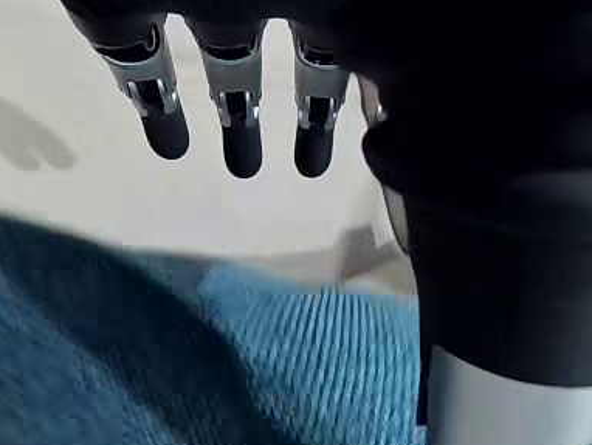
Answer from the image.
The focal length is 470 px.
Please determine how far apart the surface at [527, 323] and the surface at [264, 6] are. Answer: 2.4 inches
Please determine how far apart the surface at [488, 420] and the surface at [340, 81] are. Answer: 4.5 inches
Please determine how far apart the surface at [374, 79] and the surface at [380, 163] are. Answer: 0.4 inches
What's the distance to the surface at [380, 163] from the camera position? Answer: 2.5 inches
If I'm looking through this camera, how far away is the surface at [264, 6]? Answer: 3.0 inches
